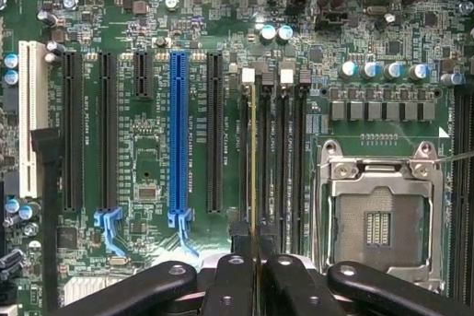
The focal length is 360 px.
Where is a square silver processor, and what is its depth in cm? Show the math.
Location: (375, 205)
Opposite edges: (311, 212), (442, 216)
Size in the image = √((442 - 311)² + (216 - 212)²) = 131 px
Physical size ≈ 7.7 cm
Depth = focal length × physical size / size in the image = 360 × 7.7 / 131 = 21.2 cm
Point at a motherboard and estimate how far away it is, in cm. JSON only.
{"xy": [212, 106], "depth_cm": 20.7}
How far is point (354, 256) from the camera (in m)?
0.210
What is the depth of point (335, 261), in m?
0.210
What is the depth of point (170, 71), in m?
0.205
